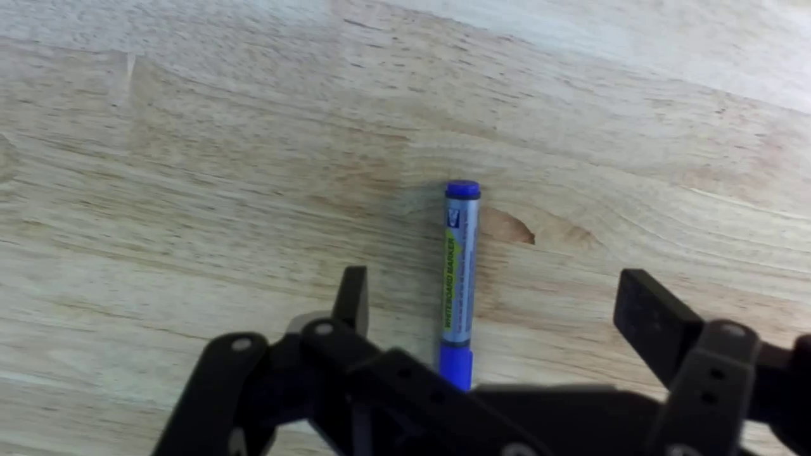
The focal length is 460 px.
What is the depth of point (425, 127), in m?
0.243
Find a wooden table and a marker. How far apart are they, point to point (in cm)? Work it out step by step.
Wooden table: at (190, 164), depth ≈ 24.4 cm
Marker: at (458, 278), depth ≈ 24.9 cm
Difference in the image plane ≈ 15.4 cm
Depth difference = 24.9 − 24.4 = 0.5 cm
Total distance = √(difference in the image plane² + depth difference²) = √(15.4² + 0.5²) = 15.4 cm
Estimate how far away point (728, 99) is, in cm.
24.4
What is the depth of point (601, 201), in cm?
25.8
